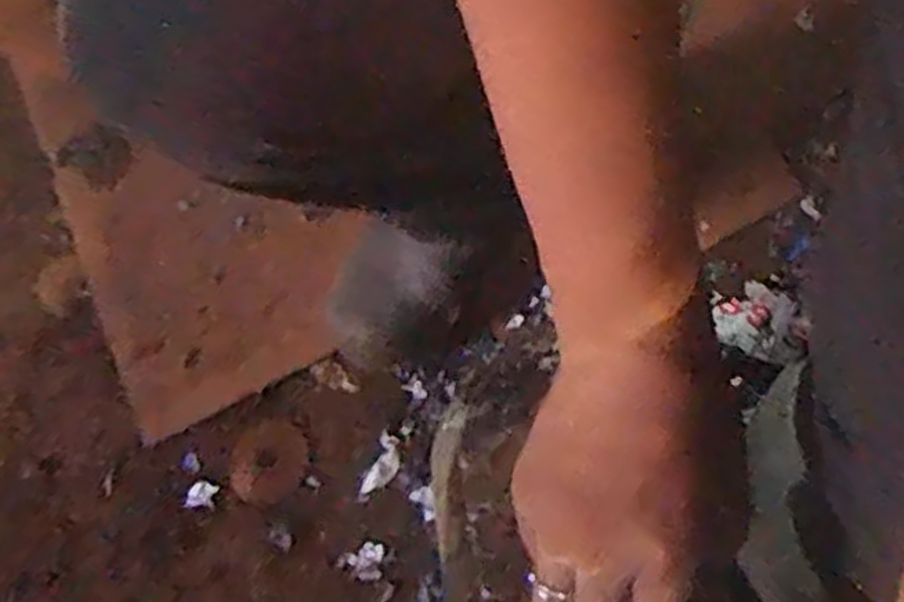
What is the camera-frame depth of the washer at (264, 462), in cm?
77.3
